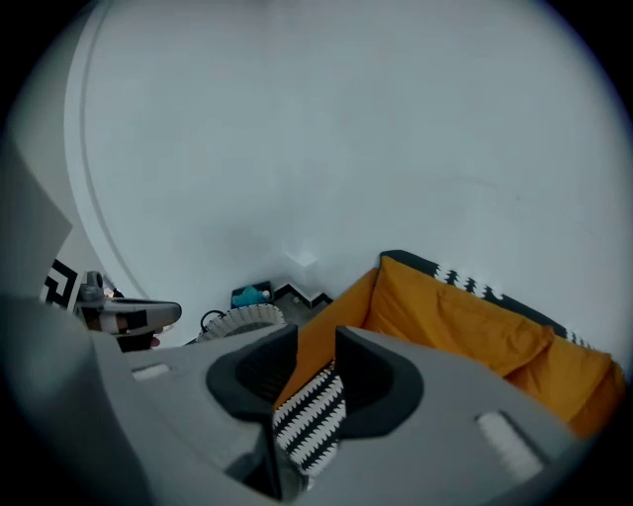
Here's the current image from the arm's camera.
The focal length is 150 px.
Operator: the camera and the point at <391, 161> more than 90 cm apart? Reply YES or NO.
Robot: NO.
